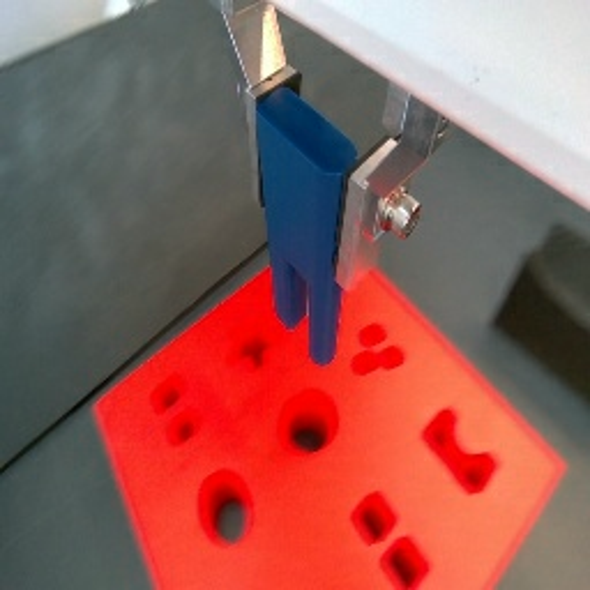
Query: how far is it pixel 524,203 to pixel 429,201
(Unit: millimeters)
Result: 110 millimeters
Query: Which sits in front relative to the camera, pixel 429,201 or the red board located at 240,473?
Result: The red board located at 240,473
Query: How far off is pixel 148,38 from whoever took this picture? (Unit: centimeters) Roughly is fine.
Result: 34 centimeters
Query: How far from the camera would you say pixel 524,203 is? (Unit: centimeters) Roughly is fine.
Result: 42 centimeters
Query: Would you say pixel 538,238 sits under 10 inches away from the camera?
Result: Nope
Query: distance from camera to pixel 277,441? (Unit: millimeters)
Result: 246 millimeters
